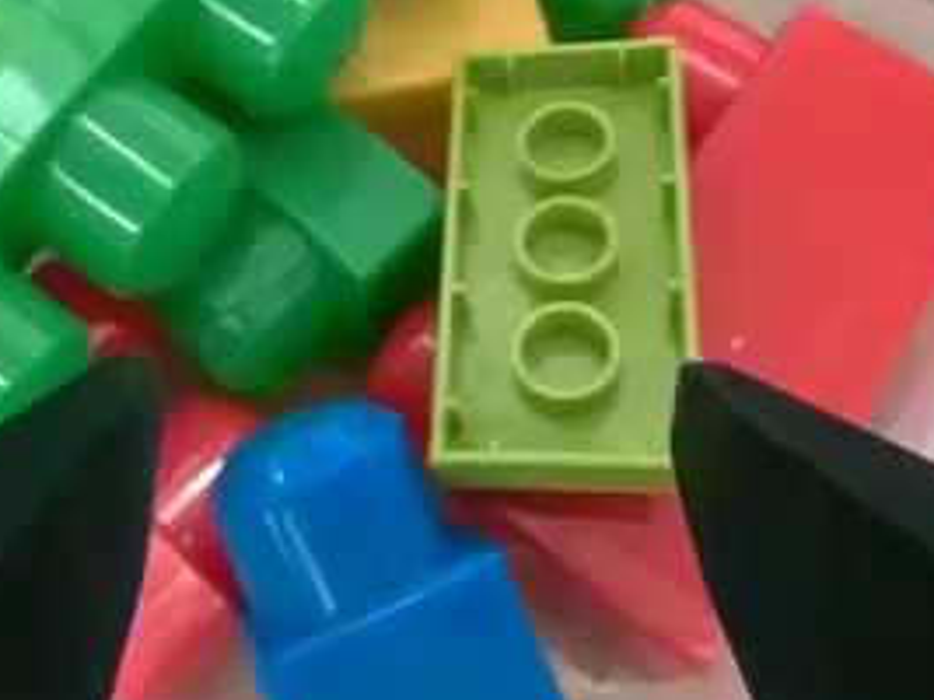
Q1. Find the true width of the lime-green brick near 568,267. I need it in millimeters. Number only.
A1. 32

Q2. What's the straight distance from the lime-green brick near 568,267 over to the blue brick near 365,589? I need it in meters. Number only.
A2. 0.050

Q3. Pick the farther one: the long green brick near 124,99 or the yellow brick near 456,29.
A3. yellow brick

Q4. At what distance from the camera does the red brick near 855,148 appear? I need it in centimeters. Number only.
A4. 16.7

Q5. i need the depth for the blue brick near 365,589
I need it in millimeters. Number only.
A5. 138

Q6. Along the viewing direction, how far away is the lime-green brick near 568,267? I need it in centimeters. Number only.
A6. 15.3

